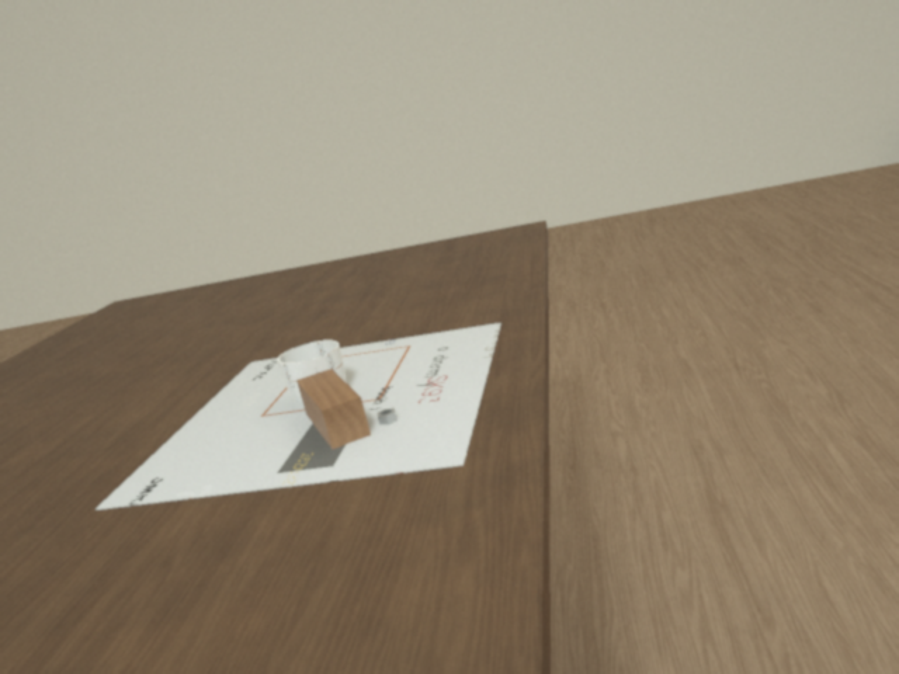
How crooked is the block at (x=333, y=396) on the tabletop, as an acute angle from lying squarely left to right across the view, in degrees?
67°
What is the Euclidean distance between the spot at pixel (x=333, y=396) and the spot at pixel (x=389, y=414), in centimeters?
5 cm
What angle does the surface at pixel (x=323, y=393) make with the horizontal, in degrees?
0°
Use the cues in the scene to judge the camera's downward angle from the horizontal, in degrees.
17°
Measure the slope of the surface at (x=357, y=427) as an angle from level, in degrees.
90°
